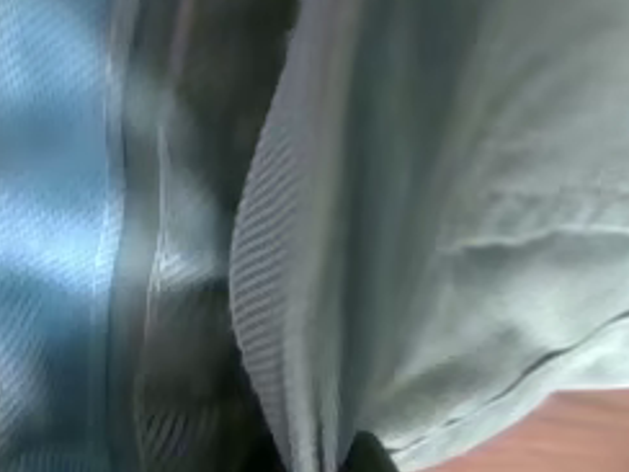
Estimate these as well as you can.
Question: Depth to the surface at [21, 6], please. Report lengths in cm.
Answer: 11.8 centimetres

Question: Depth to the surface at [277, 29], please. Report lengths in cm.
Answer: 12.8 centimetres

Question: Depth to the surface at [498, 295], please. Report lengths in cm.
Answer: 19.7 centimetres

Question: Depth to the surface at [228, 192], please. Report lengths in cm.
Answer: 14.2 centimetres

Question: Depth to the surface at [344, 9], please. Report lengths in cm.
Answer: 12.8 centimetres

Question: Depth to the surface at [424, 383], please. Report lengths in cm.
Answer: 22.1 centimetres

Question: Less than 20 centimetres between the lens and the surface at [491, 174]? True or false?
Answer: True

Question: how far is the surface at [491, 174] from the surface at [228, 192] in real life
Report lengths in cm.
Answer: 5.6 centimetres

